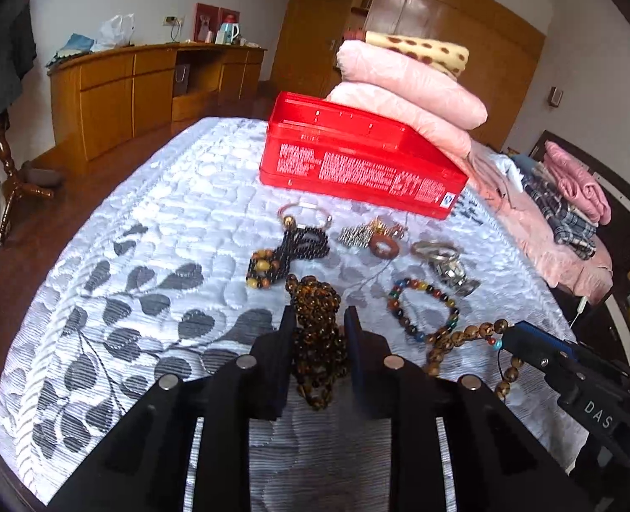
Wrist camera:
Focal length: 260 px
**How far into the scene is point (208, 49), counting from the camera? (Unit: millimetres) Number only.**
1389

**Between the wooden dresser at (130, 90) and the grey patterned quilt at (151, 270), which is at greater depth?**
wooden dresser

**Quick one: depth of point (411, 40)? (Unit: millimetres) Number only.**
722

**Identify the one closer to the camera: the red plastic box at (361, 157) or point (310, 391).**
point (310, 391)

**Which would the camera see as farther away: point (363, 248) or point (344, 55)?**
point (344, 55)

